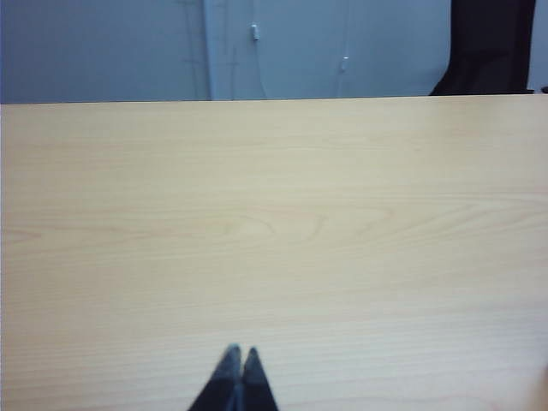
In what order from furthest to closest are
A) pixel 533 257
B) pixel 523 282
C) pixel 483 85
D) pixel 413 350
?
pixel 483 85, pixel 533 257, pixel 523 282, pixel 413 350

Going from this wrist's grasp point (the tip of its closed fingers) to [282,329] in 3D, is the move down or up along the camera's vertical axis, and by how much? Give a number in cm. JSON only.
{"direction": "down", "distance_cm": 4.9}

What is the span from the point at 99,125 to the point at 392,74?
1.648m

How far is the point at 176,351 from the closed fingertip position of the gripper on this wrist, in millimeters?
182

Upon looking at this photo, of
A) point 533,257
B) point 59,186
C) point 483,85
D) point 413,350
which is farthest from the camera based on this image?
point 483,85

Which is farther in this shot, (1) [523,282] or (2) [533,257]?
(2) [533,257]

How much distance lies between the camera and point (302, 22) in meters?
1.742

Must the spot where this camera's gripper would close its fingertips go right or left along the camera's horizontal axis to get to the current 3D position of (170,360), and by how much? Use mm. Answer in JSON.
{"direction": "left", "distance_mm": 62}

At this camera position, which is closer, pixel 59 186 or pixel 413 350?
pixel 413 350

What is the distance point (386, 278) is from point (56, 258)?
0.911 ft

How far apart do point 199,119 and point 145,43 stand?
1325mm

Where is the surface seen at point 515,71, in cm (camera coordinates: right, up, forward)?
(76.7, 44.2, 127.6)

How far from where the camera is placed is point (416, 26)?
181.2 centimetres

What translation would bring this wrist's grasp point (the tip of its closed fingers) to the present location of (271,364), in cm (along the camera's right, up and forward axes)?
(0.3, -6.3, 15.5)

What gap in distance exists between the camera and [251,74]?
1836 mm

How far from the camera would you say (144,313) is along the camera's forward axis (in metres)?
0.283

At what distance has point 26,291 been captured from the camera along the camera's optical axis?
299 millimetres

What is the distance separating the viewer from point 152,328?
10.71 inches

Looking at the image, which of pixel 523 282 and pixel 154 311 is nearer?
pixel 154 311

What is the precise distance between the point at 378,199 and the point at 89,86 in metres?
1.762

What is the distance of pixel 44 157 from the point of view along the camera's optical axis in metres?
0.488

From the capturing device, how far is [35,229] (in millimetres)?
363

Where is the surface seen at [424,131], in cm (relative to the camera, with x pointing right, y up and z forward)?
(21.6, 11.3, 58.8)

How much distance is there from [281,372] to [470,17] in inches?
61.56

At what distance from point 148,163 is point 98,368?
28.8 cm

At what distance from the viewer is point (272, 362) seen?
0.825 ft

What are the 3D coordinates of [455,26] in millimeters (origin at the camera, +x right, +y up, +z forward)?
(679, 705, 1527)
